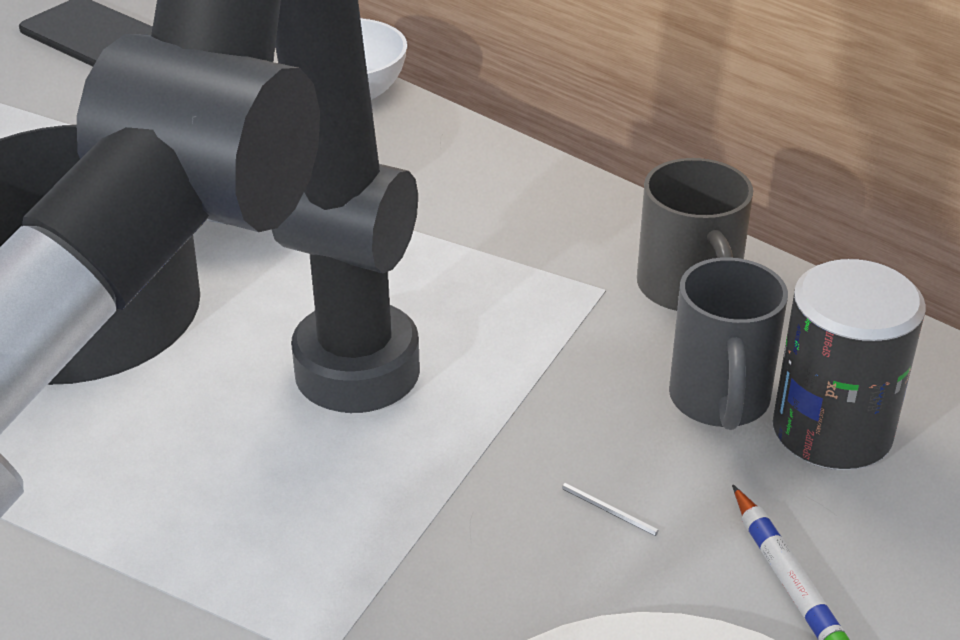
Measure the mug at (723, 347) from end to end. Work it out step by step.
Actual size ~ 10.6 cm
Edges: (711, 425), (739, 258)
Size in pixels = sqrt((739 - 711)**2 + (425 - 258)**2) = 169 px
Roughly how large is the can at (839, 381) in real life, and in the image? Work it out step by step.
Actual size ~ 12.6 cm
Edges: (819, 466), (869, 261)
Size in pixels = sqrt((869 - 819)**2 + (466 - 261)**2) = 211 px
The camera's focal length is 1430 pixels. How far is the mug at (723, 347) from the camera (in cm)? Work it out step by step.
Depth = focal length * actual size / size in pixels = 1430 * 10.6 / 169 = 89.7 cm
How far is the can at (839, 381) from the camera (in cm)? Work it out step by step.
Depth = focal length * actual size / size in pixels = 1430 * 12.6 / 211 = 85.4 cm
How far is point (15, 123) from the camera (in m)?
1.181
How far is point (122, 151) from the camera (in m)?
0.505
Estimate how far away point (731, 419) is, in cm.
84.2
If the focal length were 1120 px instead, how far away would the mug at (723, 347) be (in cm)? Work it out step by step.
Depth = focal length * actual size / size in pixels = 1120 * 10.6 / 169 = 70.2 cm
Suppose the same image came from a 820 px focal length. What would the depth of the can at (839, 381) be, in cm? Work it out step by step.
Depth = focal length * actual size / size in pixels = 820 * 12.6 / 211 = 49.0 cm
